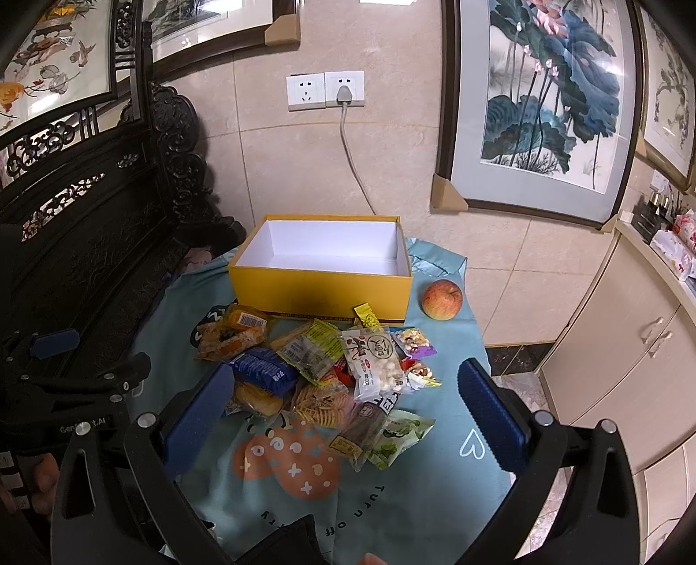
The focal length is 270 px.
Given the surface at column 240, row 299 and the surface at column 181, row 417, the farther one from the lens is the surface at column 240, row 299.
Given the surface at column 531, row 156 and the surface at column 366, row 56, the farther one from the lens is the surface at column 531, row 156.
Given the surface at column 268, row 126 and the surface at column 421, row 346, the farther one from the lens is the surface at column 268, row 126.
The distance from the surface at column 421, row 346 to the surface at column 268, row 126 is fifty-eight centimetres.
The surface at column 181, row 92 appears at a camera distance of forty-six centimetres.
